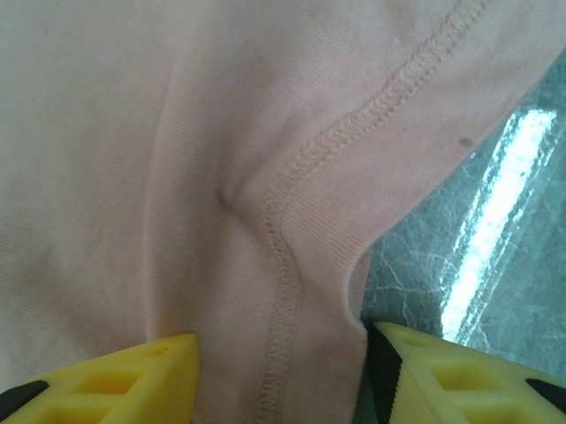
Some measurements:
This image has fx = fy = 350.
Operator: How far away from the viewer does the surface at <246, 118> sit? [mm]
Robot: 94
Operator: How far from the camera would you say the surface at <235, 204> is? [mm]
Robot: 95
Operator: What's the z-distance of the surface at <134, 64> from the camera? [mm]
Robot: 97
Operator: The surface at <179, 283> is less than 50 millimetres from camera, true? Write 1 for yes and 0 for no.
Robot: 0
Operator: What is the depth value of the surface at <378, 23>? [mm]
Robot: 89
